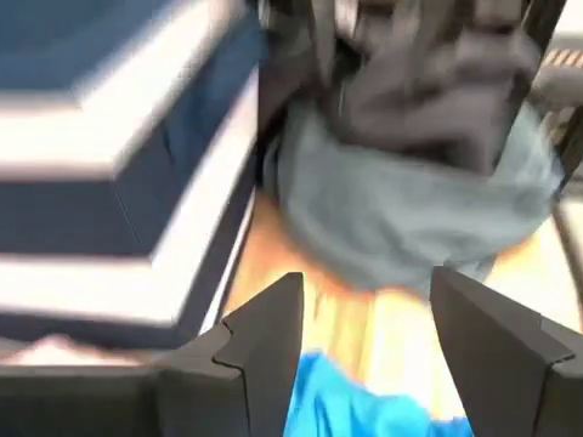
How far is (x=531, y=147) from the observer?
394 millimetres

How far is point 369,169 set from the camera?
358 millimetres

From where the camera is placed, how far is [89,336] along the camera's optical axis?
0.927 ft

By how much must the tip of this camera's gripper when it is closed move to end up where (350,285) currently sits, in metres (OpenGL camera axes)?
(0.035, -0.044, -0.261)

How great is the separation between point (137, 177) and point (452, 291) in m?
0.151

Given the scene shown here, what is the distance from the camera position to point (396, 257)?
1.155 ft

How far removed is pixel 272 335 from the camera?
78 millimetres

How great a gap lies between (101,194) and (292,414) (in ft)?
0.534

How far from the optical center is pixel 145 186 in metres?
0.194

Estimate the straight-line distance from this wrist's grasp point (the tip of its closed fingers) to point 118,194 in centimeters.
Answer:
11.8

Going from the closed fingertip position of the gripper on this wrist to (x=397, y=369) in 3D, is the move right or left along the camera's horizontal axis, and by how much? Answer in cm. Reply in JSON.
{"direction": "right", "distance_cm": 6.6}

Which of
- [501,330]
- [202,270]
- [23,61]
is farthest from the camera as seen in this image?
[202,270]

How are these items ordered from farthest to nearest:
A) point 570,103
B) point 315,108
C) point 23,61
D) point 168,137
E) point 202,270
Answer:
point 570,103, point 315,108, point 202,270, point 168,137, point 23,61

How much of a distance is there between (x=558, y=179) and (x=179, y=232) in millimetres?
369

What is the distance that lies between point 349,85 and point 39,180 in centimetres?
27.6

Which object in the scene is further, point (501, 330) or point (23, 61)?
point (23, 61)

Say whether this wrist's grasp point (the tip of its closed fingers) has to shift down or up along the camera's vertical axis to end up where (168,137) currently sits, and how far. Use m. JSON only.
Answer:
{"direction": "up", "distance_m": 0.062}

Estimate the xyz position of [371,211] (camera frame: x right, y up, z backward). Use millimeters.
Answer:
(72, 6, -350)

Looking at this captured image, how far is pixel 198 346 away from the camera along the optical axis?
0.066 metres

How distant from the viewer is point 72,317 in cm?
26.0

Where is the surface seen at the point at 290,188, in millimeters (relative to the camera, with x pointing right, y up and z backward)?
(0, 29, -391)

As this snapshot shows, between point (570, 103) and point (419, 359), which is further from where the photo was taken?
point (570, 103)

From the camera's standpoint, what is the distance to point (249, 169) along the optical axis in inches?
15.91

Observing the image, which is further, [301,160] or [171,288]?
[301,160]

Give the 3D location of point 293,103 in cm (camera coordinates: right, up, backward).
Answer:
(0.3, 12.2, -42.1)

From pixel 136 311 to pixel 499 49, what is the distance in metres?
0.295

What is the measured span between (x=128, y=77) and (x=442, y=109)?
25.9 centimetres
